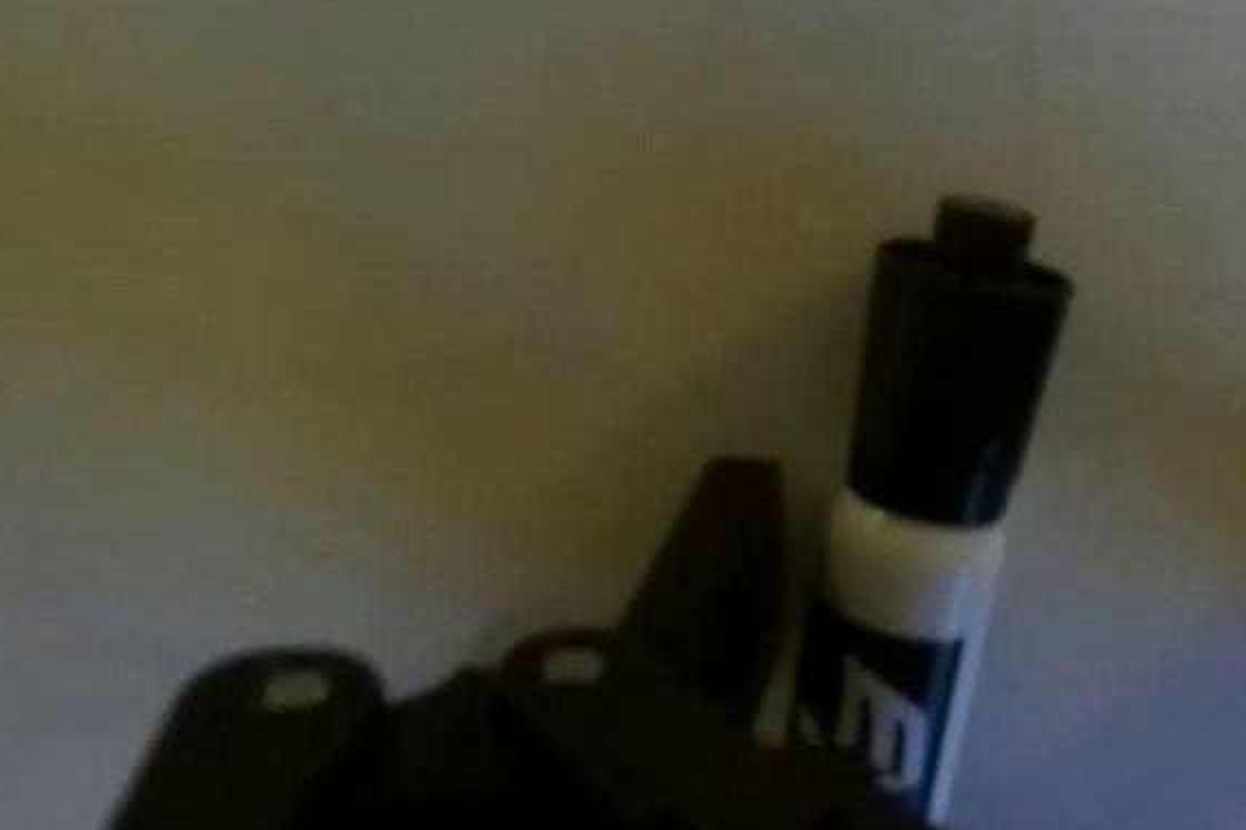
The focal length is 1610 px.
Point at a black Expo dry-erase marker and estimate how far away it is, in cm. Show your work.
Location: (965, 310)
Edges: (847, 481), (1001, 519)
Size in pixels = √((1001 − 847)² + (519 − 481)²) = 159 px
True size ≈ 1.4 cm
Distance = focal length × true size ÷ size in pixels = 1610 × 1.4 ÷ 159 = 14.2 cm
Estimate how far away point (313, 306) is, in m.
0.158
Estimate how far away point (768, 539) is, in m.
0.156
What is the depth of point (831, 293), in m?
0.159
